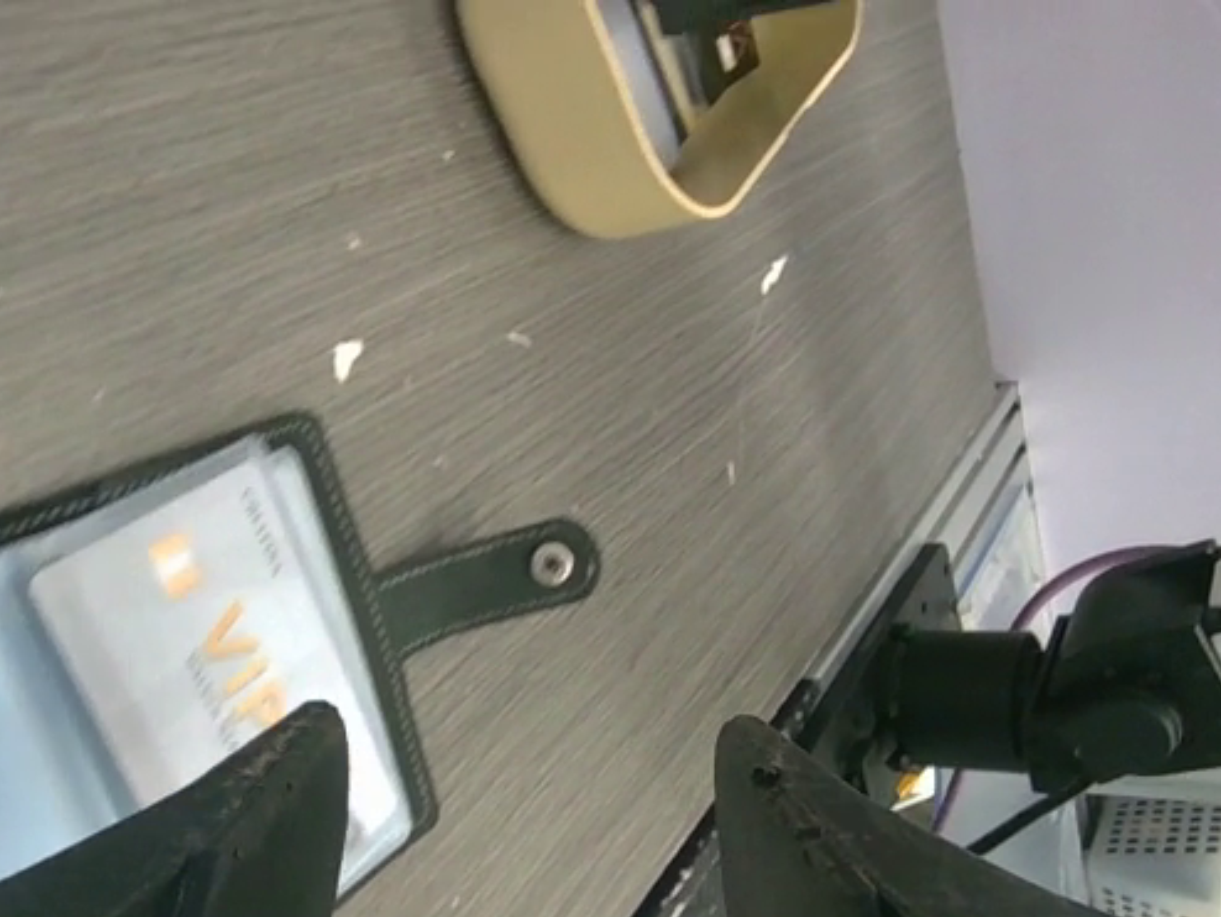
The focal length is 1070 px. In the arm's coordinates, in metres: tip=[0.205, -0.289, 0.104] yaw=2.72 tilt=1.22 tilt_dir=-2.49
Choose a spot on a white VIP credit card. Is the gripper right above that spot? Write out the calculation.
White VIP credit card: pixel (184, 616)
Where the gripper would land: (183, 722)
Offset right in the picture ≈ -0.001 m
Offset up in the picture ≈ 0.019 m
Picture right, in the arm's axes = (cos(yaw), sin(yaw)) = (cos(2.72), sin(2.72)) = (-0.912, 0.409)
Picture up, in the arm's axes = (-sin(yaw), cos(yaw)) = (-0.409, -0.912)
Move = offset right × picture right + offset up × picture up = -0.001 × (-0.912, 0.409) + 0.019 × (-0.409, -0.912) = (-0.007, -0.018) m
New position = tip + move = (0.205, -0.289) + (-0.007, -0.018) = (0.198, -0.307) m
Distance to move = √((-0.007)² + (-0.018)²) = 0.019 m
Lined up (within 0.02 m)? 0.019 < 0.02, so yes
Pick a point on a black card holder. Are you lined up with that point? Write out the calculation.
Black card holder: pixel (517, 574)
Where the gripper would land: (183, 722)
Offset right in the picture ≈ 0.084 m
Offset up in the picture ≈ 0.035 m
Picture right, in the arm's axes = (cos(yaw), sin(yaw)) = (cos(2.72), sin(2.72)) = (-0.912, 0.409)
Picture up, in the arm's axes = (-sin(yaw), cos(yaw)) = (-0.409, -0.912)
Move = offset right × picture right + offset up × picture up = 0.084 × (-0.912, 0.409) + 0.035 × (-0.409, -0.912) = (-0.091, 0.002) m
New position = tip + move = (0.205, -0.289) + (-0.091, 0.002) = (0.114, -0.287) m
Distance to move = √((-0.091)² + 0.002²) = 0.091 m
Lined up (within 0.02 m)? 0.091 ≥ 0.02, so no
